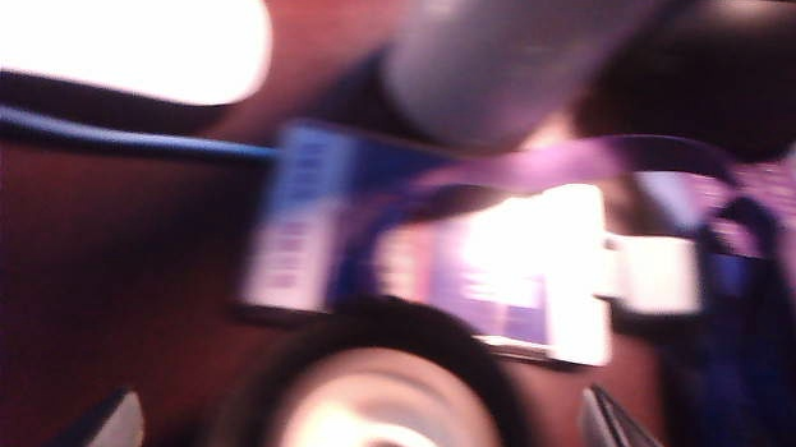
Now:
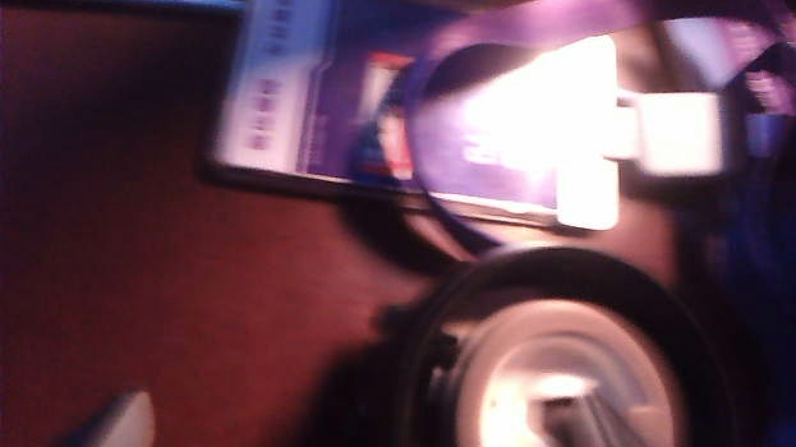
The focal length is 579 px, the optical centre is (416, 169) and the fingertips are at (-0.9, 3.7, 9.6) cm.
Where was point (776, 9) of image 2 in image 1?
[733, 168]
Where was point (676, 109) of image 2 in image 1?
[656, 252]
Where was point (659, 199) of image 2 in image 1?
[641, 334]
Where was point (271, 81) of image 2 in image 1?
[299, 223]
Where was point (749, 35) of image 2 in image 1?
[709, 184]
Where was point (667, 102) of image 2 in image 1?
[647, 246]
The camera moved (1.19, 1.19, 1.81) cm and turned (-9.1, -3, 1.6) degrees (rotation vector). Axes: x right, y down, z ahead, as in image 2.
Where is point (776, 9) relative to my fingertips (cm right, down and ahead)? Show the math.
Same point in image 1: (733, 168)
Lens distortion: small
Corrected for the turn = (733, 168) rotated by (9.1, 3, -1.6) degrees = (777, 64)
Shift in y = 64 - 9 = 55 px
Pixels from centre = 64 - 169 = -105 px
Depth = (focal length · move down - pixels from centre · move ahead) / shift = (579 · 1.19 - (-105) · 1.81) / 55 = (689.01 - (-190.05)) / 55 = 879.06 / 55 = 16.0 cm
Right of the camera = (x - centre x) · depth / focal length = (776 - 416) · 16.0 / 579 = 9.9 cm
Down from the camera = (y - centre y) · depth / focal length = (9 - 169) · 16.0 / 579 = -4.4 cm
Offset = (right, down, depth) - fingertips = (9.9, -4.4, 16.0) - (-0.9, 3.7, 9.6) = (10.8, -8.1, 6.4) cm
If I closed now, would that point be between the fingertips? no
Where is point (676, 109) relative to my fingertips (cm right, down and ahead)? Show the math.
Same point in image 1: (656, 252)
Lens distortion: small
Corrected for the turn = (656, 252) rotated by (9.1, 3, -1.6) degrees = (691, 153)
Shift in y = 153 - 109 = 44 px
Pixels from centre = 153 - 169 = -16 px
Depth = (focal length · move down - pixels from centre · move ahead) / shift = (579 · 1.19 - (-16) · 1.81) / 44 = (689.01 - (-28.96)) / 44 = 717.97 / 44 = 16.3 cm
Right of the camera = (x - centre x) · depth / focal length = (676 - 416) · 16.3 / 579 = 7.3 cm
Down from the camera = (y - centre y) · depth / focal length = (109 - 169) · 16.3 / 579 = -1.7 cm
Offset = (right, down, depth) - fingertips = (7.3, -1.7, 16.3) - (-0.9, 3.7, 9.6) = (8.2, -5.4, 6.7) cm
If I closed now, would that point be between the fingertips? no
